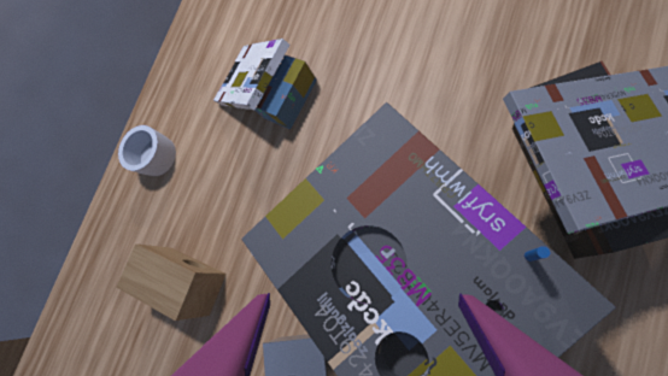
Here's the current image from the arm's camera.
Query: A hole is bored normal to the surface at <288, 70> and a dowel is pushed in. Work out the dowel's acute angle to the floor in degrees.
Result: 90
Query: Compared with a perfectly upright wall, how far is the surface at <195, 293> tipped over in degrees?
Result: 0
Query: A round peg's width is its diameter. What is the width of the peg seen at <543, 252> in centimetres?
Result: 0.5
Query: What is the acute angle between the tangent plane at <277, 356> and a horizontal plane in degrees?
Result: 0
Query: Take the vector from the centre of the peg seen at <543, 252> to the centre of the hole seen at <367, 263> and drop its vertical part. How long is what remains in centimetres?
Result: 8.4
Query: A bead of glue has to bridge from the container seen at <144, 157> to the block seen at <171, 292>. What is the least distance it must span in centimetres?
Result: 7.4
